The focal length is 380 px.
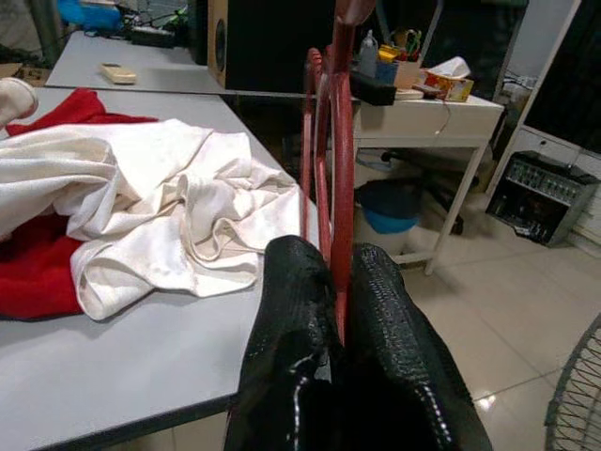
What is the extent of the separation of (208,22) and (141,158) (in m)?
0.802

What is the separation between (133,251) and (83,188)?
5.8 cm

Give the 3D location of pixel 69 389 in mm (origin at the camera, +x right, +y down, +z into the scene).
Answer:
(-131, 95, 218)

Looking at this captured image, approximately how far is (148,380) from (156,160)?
0.216 m

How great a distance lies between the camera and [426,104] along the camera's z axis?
1.069 metres

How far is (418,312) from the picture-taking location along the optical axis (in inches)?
2.71

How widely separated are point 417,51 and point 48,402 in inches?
44.44

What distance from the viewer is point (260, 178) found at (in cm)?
44.3

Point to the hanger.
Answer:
(337, 142)

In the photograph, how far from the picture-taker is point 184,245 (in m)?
0.320

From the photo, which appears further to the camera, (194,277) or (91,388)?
(194,277)

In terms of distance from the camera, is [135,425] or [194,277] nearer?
[135,425]

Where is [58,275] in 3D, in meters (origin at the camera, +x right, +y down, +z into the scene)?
(-0.168, 0.037, 0.266)

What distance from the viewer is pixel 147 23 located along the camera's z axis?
1281 millimetres

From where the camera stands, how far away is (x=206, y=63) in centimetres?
107.7

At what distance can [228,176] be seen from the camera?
16.57 inches

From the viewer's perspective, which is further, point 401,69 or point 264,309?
point 401,69

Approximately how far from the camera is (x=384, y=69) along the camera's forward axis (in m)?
1.024
